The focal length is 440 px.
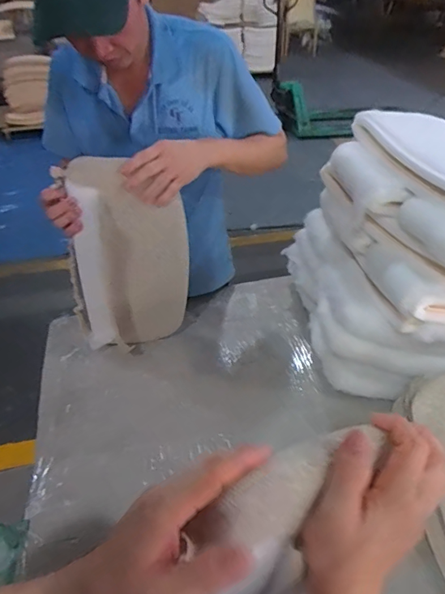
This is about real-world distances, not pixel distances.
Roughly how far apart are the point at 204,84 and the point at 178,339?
0.568m

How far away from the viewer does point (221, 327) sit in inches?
43.64

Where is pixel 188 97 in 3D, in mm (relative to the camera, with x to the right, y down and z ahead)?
(-68, -401, 889)

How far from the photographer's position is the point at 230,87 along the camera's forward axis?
904 millimetres

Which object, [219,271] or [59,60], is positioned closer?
[59,60]

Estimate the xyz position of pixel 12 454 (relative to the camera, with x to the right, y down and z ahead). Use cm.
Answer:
(-77.7, 58.4, 163.8)

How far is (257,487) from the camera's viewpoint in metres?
0.327

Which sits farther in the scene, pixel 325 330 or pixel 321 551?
pixel 325 330

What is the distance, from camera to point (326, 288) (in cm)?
89.2

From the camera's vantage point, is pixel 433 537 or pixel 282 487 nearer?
pixel 282 487

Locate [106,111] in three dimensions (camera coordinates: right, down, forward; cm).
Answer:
(-24.1, -38.4, 91.6)

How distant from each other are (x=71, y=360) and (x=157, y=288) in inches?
10.61

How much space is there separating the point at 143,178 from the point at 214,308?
18.13 inches

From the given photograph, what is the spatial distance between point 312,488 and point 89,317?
0.736 metres

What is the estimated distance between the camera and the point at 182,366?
100.6 cm

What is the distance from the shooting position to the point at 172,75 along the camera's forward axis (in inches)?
33.73

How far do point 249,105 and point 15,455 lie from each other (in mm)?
1467

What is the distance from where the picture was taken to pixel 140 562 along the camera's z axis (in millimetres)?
287

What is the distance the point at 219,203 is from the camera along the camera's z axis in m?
1.060

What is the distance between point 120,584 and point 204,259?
2.938 feet

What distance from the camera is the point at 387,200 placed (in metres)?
0.777

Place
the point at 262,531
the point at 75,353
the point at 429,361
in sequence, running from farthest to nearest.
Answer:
the point at 75,353 > the point at 429,361 > the point at 262,531

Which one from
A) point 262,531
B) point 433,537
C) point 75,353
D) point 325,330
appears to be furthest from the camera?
point 75,353
